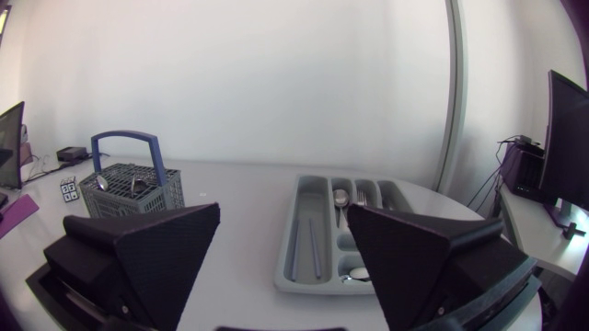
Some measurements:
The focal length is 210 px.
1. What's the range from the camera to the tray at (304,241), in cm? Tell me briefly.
Maybe 38.8 centimeters.
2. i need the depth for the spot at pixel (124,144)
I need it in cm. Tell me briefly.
Roughly 80.4 centimeters from the viewpoint.
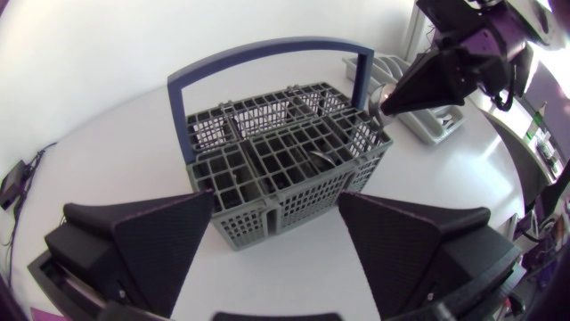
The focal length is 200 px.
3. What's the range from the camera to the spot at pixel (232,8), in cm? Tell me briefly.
Maybe 49.9 centimeters.
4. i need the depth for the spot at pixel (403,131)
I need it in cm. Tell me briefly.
Roughly 40.2 centimeters from the viewpoint.
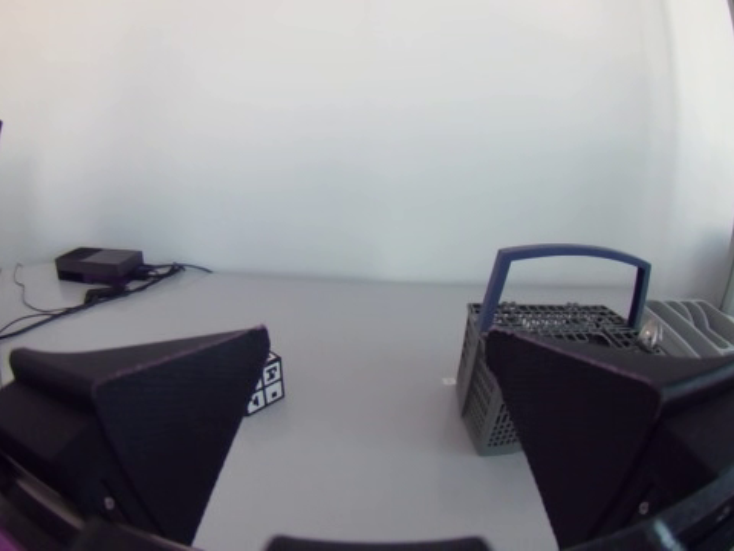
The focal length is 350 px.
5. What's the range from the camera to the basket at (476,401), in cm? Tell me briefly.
Maybe 34.2 centimeters.
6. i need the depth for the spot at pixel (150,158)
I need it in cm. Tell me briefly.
Roughly 71.3 centimeters from the viewpoint.
